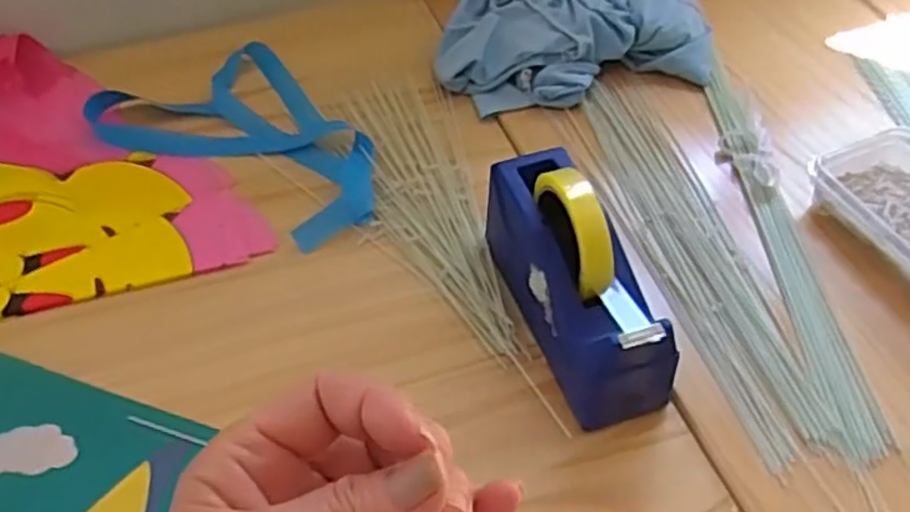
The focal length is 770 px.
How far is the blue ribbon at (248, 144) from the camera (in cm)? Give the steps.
Endpoints: (113, 91), (357, 224)
Real size ≈ 28.0 cm
Size in pixels = sqrt((357 - 113)^2 + (224 - 91)^2) = 278 px
Depth = focal length * real size / size in pixels = 770 * 28.0 / 278 = 77.6 cm
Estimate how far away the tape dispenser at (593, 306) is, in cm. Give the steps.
Endpoints: (512, 157), (645, 413)
Real size ≈ 21.6 cm
Size in pixels = sqrt((645 - 512)^2 + (413 - 157)^2) = 288 px
Depth = focal length * real size / size in pixels = 770 * 21.6 / 288 = 57.8 cm
